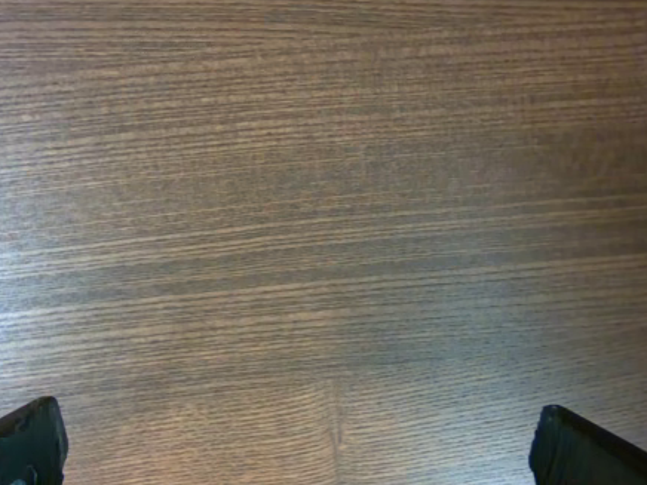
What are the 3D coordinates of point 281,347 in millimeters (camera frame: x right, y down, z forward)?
(-18, 46, 209)

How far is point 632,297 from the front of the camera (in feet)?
0.770

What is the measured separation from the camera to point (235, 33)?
20.4 cm

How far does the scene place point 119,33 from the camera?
0.197 metres

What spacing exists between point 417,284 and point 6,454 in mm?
172

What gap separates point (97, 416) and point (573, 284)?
0.222 m

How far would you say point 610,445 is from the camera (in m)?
0.075

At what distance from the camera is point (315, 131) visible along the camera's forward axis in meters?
0.210

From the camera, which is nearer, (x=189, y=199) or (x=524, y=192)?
(x=189, y=199)

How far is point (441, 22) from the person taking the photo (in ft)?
0.714

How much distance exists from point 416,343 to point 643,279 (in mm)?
117

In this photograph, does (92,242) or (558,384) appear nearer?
(92,242)

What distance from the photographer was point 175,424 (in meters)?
0.203

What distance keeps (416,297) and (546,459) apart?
128mm

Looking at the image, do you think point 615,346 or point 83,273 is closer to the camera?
point 83,273

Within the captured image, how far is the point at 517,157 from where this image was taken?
22.4 cm

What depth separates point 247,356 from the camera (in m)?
0.207

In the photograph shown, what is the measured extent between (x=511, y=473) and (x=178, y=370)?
161 mm

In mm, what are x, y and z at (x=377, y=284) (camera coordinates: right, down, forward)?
(24, 18, 215)

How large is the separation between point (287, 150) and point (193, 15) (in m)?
0.069

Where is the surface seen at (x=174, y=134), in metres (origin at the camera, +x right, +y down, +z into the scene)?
(-0.063, -0.046, 0.200)
